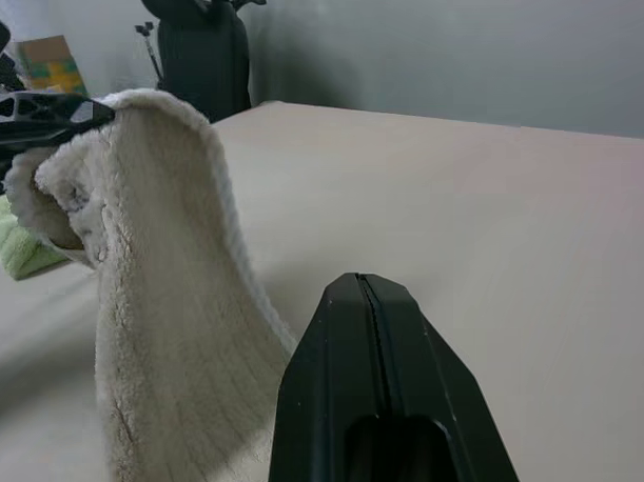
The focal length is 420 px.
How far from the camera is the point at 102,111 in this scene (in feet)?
0.643

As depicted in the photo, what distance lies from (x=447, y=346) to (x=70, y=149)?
0.193 metres

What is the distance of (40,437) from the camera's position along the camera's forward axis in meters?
0.249

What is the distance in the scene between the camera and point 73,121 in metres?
0.196

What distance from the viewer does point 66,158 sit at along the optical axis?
19.0cm

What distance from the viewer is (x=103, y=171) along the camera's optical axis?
0.625 feet

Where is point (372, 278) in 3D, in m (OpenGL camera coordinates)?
(0.011, -0.008, -0.088)

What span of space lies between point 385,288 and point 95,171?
167mm

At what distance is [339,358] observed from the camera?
6.4 cm

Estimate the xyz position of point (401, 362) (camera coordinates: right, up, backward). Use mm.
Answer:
(12, -19, -63)

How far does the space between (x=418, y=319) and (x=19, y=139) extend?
8.16 inches

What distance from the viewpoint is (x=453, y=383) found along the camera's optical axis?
2.48 inches

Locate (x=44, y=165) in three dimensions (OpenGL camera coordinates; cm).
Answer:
(-13.1, 3.6, -19.2)

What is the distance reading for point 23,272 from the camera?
393 millimetres

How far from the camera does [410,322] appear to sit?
0.071 metres

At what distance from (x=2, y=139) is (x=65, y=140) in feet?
0.088
